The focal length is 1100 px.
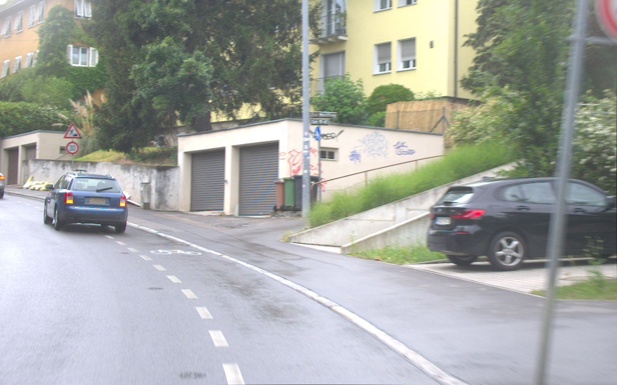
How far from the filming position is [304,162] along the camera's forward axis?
3362 cm

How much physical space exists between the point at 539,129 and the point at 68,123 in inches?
1657

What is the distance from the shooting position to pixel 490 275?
16.5m

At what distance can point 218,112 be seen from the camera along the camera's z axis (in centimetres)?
4726

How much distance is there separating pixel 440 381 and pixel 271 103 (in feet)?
131

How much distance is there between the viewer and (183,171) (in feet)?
128

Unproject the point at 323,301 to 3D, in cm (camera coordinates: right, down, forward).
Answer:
(21, 140, 1375)

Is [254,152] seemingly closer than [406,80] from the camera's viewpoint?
Yes

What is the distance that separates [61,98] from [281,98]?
86.2 feet

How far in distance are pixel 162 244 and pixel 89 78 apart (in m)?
51.7

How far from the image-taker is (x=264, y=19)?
1828 inches

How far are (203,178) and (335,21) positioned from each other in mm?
16110

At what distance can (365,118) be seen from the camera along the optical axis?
141 ft

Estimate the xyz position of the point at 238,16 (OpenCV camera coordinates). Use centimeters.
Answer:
(-284, -710, 4578)

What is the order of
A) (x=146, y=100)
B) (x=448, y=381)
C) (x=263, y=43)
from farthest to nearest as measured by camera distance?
(x=263, y=43)
(x=146, y=100)
(x=448, y=381)

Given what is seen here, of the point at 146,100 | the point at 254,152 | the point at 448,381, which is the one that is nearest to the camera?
the point at 448,381

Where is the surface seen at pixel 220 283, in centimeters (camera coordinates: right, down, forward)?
(-122, 134, 1560)

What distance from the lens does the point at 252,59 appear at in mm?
46692

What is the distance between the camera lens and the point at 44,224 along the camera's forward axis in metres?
28.4

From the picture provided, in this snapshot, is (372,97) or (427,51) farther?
(427,51)

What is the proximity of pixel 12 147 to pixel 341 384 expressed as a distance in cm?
6122

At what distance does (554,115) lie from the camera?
21.6m

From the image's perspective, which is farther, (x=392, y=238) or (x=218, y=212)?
(x=218, y=212)
